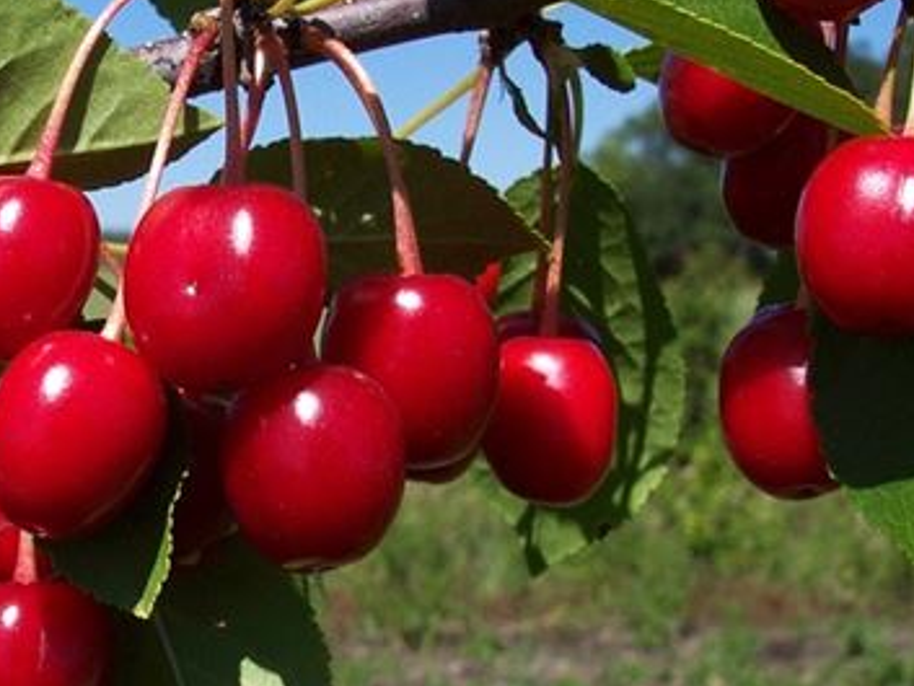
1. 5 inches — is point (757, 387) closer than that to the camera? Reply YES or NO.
NO
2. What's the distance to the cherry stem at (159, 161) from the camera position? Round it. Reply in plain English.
10 inches or so.
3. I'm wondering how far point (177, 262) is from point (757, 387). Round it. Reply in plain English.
Roughly 3 inches in a straight line.
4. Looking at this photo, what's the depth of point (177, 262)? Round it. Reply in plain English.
The depth is 9 inches.
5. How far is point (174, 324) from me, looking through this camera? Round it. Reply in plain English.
Around 9 inches.
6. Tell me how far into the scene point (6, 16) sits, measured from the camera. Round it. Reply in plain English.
10 inches, roughly.
